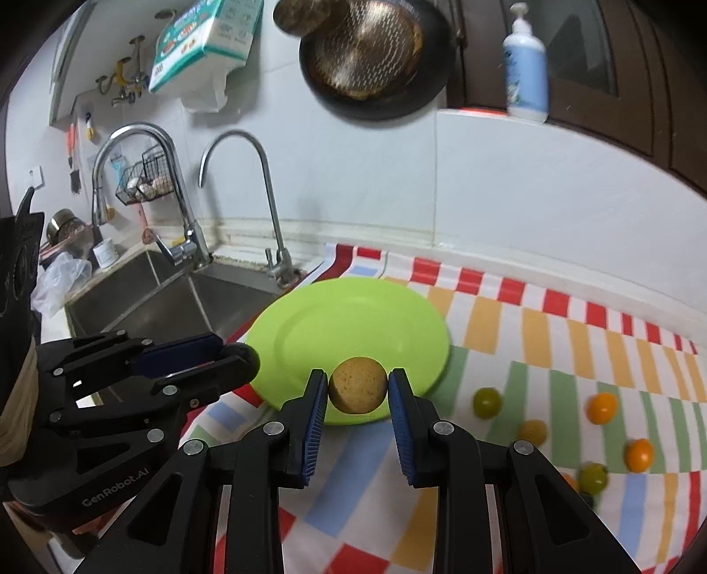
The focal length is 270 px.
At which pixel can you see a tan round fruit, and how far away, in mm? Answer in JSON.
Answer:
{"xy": [358, 391], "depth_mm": 116}

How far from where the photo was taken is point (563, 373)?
23.1 cm

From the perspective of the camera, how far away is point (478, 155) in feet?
0.963

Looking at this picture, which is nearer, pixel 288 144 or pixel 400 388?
pixel 400 388

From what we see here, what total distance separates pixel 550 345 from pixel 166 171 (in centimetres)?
90.3

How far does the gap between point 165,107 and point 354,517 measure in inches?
35.59

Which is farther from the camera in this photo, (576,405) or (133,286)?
(133,286)

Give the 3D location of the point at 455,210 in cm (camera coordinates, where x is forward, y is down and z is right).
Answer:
(35.4, -13.3, 14.0)

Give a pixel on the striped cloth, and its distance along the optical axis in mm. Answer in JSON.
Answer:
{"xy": [553, 353], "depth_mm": 256}

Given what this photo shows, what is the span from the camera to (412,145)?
1.070ft

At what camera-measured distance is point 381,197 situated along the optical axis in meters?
0.394

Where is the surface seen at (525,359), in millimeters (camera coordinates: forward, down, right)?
(257, 62, 186)

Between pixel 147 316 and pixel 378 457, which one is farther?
pixel 147 316

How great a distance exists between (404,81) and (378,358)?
1.073ft

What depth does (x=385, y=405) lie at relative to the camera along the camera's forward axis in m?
0.213

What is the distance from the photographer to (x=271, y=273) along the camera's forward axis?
0.408 meters

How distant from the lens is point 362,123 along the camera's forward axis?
0.334 m

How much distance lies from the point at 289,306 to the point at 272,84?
384 mm

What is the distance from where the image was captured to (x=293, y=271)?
0.442 metres
